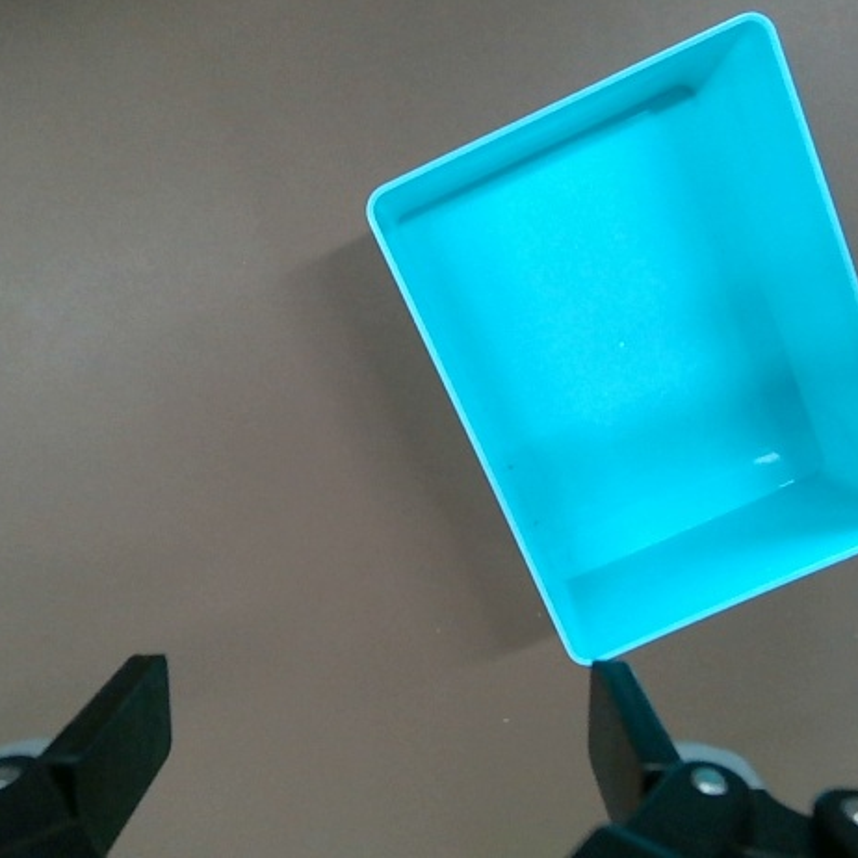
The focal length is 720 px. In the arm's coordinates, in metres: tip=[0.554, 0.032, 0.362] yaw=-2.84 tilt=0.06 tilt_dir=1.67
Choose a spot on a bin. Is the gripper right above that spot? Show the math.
Bin: at (652, 394)
Where the gripper would land: (419, 410)
Offset right in the image ≈ 0.168 m
Offset up in the image ≈ 0.012 m
Image right, in the arm's axes = (cos(yaw), sin(yaw)) = (cos(-2.84), sin(-2.84)) = (-0.955, -0.297)
Image up, in the arm's axes = (-sin(yaw), cos(yaw)) = (0.297, -0.955)
Move = offset right × image right + offset up × image up = 0.168 × (-0.955, -0.297) + 0.012 × (0.297, -0.955) = (-0.157, -0.061) m
Target = tip + move = (0.554, 0.032) + (-0.157, -0.061) = (0.397, -0.029) m
Distance to move = √((-0.157)² + (-0.061)²) = 0.168 m
Lined up (within 0.02 m)? 0.168 ≥ 0.02, so no
